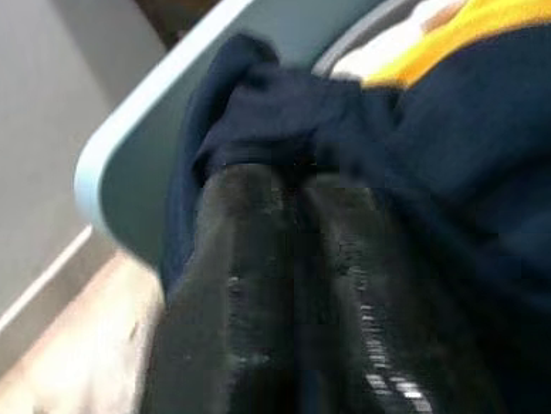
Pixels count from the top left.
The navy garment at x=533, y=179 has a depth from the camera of 9.2 cm.
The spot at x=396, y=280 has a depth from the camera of 6.7 cm.
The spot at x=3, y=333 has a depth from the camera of 102.6 cm.
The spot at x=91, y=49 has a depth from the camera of 101.6 cm.
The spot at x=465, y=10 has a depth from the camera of 21.5 cm.
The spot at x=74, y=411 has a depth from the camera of 94.8 cm.
